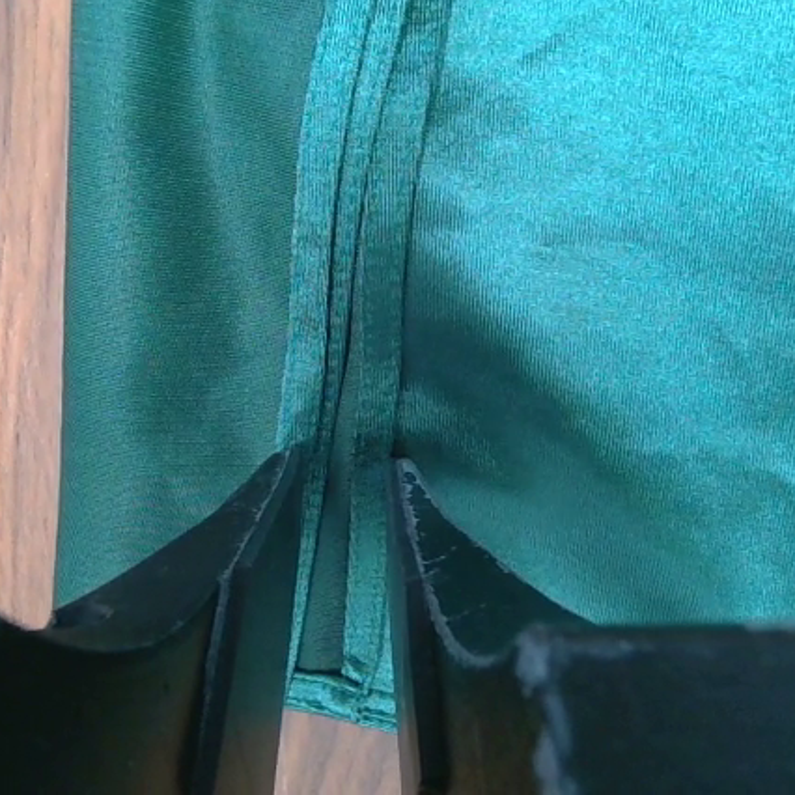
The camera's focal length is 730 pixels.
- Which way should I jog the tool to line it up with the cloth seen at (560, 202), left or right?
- Right for the cloth seen at (560, 202).
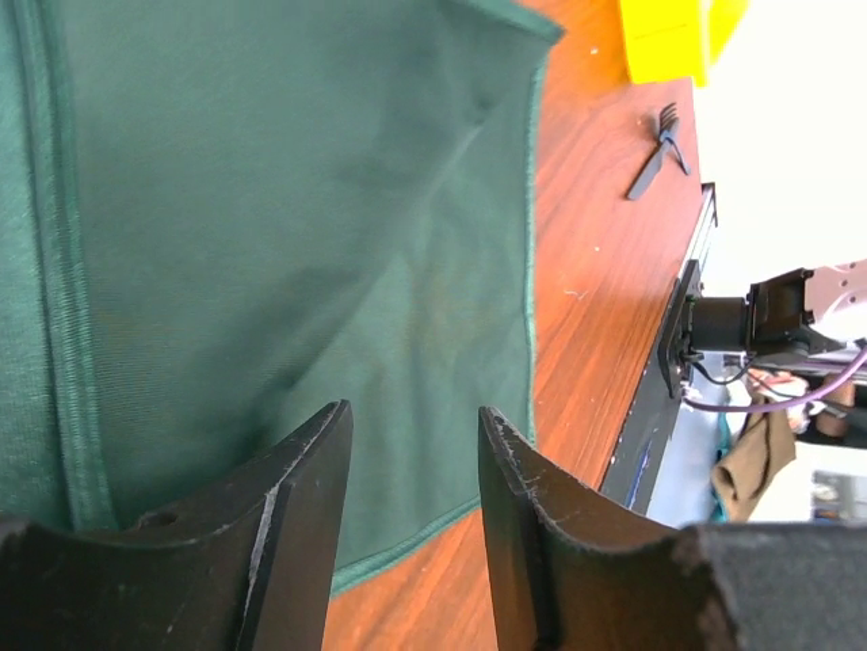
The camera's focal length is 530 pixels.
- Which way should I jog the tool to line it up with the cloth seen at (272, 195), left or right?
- Left for the cloth seen at (272, 195).
